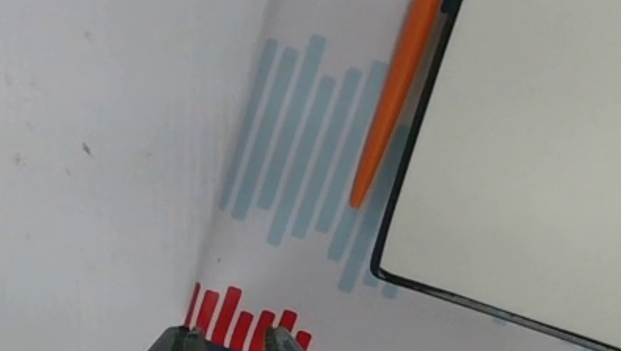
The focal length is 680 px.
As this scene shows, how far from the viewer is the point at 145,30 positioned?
29.5 cm

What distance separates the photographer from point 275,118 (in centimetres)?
27.5

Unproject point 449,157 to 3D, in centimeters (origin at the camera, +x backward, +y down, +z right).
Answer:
(-26.2, -0.6, 5.1)

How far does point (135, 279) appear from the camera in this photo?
0.299m

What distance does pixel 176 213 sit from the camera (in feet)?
0.966

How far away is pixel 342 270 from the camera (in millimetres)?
268

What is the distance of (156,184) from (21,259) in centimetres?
7.9

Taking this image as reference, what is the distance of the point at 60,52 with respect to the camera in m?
0.303

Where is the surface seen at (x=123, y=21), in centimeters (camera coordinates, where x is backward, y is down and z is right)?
(-29.7, -6.6, -8.2)

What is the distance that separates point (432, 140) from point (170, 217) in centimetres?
11.5

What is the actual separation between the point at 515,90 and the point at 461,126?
0.073 ft

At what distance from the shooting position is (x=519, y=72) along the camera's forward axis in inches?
10.28

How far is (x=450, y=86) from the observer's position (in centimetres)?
26.3

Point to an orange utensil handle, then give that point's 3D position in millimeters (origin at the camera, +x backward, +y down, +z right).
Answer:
[403, 49], at (-257, -45, 33)

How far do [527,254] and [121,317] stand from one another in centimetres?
17.5
